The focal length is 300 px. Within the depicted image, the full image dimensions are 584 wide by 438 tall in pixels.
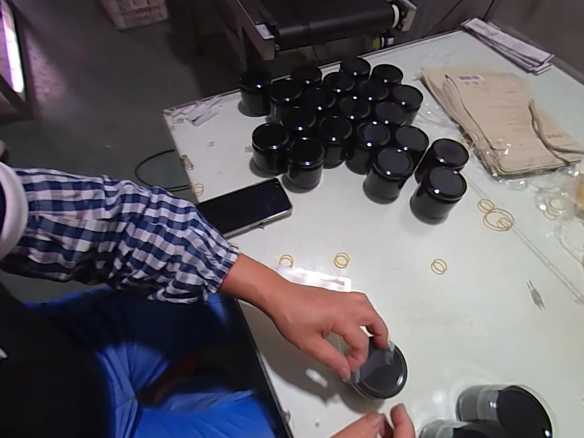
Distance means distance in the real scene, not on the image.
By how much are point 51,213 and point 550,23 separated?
1.682 meters

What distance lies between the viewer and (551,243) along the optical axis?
517 mm

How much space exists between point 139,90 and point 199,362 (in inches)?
63.73

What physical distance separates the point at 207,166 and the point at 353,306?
15.63 inches

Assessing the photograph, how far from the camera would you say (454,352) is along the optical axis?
0.427 metres

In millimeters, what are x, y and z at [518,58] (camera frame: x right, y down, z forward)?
(588, -416, 781)

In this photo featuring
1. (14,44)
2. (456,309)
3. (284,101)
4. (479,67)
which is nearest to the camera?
(456,309)

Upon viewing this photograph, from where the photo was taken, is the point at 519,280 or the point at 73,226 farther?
the point at 519,280

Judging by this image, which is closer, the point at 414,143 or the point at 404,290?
the point at 404,290

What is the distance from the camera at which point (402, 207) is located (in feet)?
1.798

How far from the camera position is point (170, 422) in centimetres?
43.9

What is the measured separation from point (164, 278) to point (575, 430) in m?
0.538

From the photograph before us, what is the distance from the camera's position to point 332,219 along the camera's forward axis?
534 mm

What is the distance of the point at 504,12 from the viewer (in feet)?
4.243

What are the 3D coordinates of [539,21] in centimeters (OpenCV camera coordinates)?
(98.5, -78.5, 119.7)

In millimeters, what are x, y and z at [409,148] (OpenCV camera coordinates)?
(208, -125, 533)

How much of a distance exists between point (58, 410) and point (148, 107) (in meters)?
1.671

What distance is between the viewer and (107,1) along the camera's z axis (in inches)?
72.23

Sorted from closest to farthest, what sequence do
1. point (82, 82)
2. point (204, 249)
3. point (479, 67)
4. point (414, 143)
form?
point (204, 249) < point (414, 143) < point (479, 67) < point (82, 82)

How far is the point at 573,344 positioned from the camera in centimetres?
42.9

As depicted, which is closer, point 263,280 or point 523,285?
point 263,280

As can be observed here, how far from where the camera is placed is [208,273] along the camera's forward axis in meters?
0.320

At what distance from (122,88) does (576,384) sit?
7.068 ft
